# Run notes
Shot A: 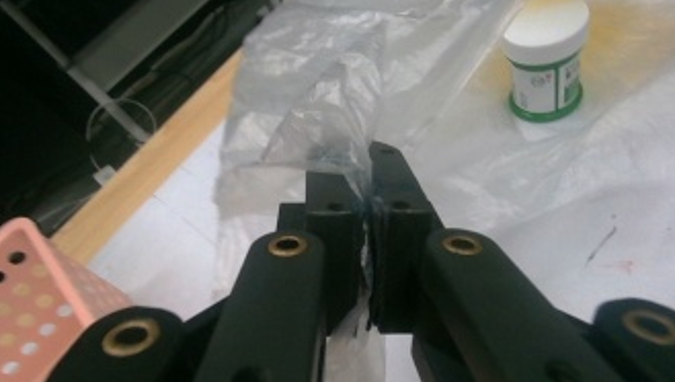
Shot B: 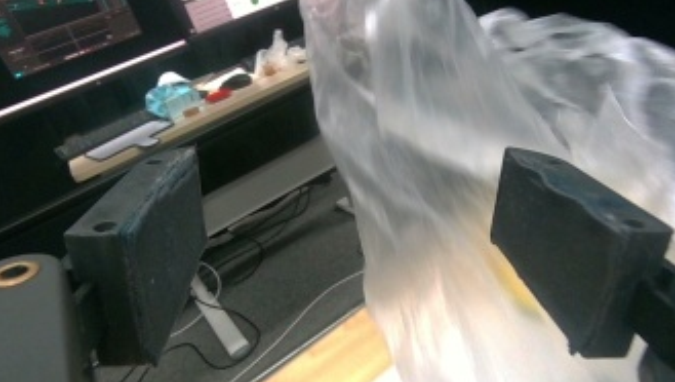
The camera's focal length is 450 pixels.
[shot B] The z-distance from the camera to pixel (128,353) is 78 millimeters.
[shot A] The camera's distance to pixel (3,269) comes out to 244 millimeters.
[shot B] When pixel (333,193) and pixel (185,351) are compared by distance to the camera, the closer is pixel (185,351).
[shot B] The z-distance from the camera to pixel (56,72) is 1226 millimeters.
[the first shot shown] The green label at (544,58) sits 223 millimeters from the camera.
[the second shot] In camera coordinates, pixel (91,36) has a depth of 1259 millimeters.
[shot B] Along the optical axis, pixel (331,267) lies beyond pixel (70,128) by 318 millimeters.
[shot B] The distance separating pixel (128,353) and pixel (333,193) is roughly 2059 millimeters.
